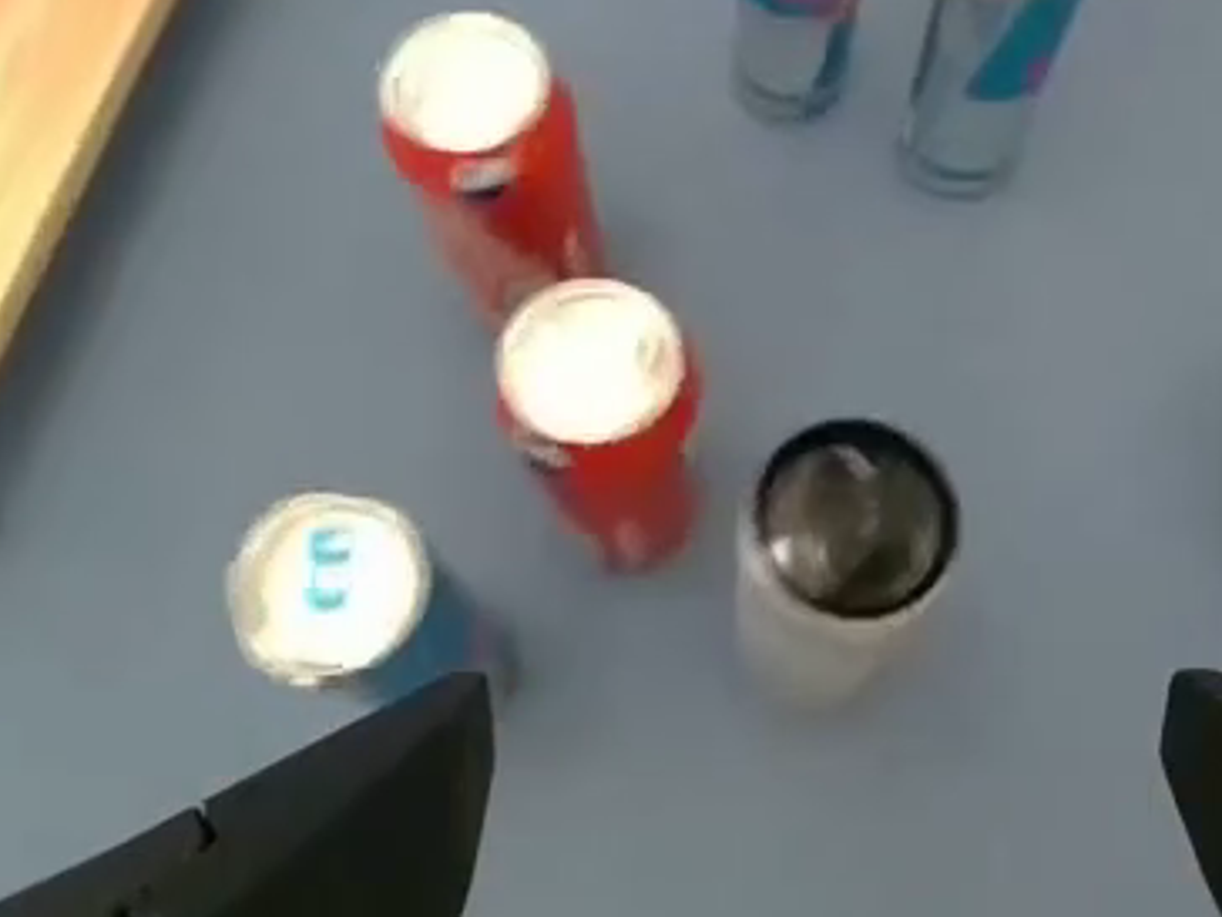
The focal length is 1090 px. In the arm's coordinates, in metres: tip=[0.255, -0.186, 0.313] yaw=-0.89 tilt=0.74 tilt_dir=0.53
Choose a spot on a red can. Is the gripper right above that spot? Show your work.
Red can: pixel (468, 89)
Where the gripper would land: (649, 898)
Gap right in the image ≈ -0.073 m
Gap up in the image ≈ 0.240 m
Image right, in the arm's axes = (cos(yaw), sin(yaw)) = (cos(-0.89), sin(-0.89)) = (0.629, -0.777)
Image up, in the arm's axes = (-sin(yaw), cos(yaw)) = (0.777, 0.629)
Move = gap right × image right + gap up × image up = -0.073 × (0.629, -0.777) + 0.240 × (0.777, 0.629) = (0.141, 0.208) m
Goal = tip + move = (0.255, -0.186) + (0.141, 0.208) = (0.396, 0.022) m
Distance to move = √(0.141² + 0.208²) = 0.251 m
Lined up (within 0.02 m)? 0.251 ≥ 0.02, so no
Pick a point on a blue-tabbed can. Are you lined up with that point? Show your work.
Blue-tabbed can: pixel (1028, 15)
Where the gripper would land: (649, 898)
Gap right in the image ≈ 0.119 m
Gap up in the image ≈ 0.290 m
Image right, in the arm's axes = (cos(yaw), sin(yaw)) = (cos(-0.89), sin(-0.89)) = (0.629, -0.777)
Image up, in the arm's axes = (-sin(yaw), cos(yaw)) = (0.777, 0.629)
Move = gap right × image right + gap up × image up = 0.119 × (0.629, -0.777) + 0.290 × (0.777, 0.629) = (0.300, 0.090) m
Goal = tip + move = (0.255, -0.186) + (0.300, 0.090) = (0.555, -0.096) m
Distance to move = √(0.300² + 0.090²) = 0.313 m
Lined up (within 0.02 m)? 0.313 ≥ 0.02, so no
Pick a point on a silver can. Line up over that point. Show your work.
Silver can: pixel (847, 518)
Where the gripper would land: (649, 898)
Gap right in the image ≈ 0.041 m
Gap up in the image ≈ 0.085 m
Image right, in the arm's axes = (cos(yaw), sin(yaw)) = (cos(-0.89), sin(-0.89)) = (0.629, -0.777)
Image up, in the arm's axes = (-sin(yaw), cos(yaw)) = (0.777, 0.629)
Move = gap right × image right + gap up × image up = 0.041 × (0.629, -0.777) + 0.085 × (0.777, 0.629) = (0.092, 0.022) m
Goal = tip + move = (0.255, -0.186) + (0.092, 0.022) = (0.347, -0.164) m
Distance to move = √(0.092² + 0.022²) = 0.095 m
Lined up before the move (within 0.02 m)? 0.095 ≥ 0.02, so no
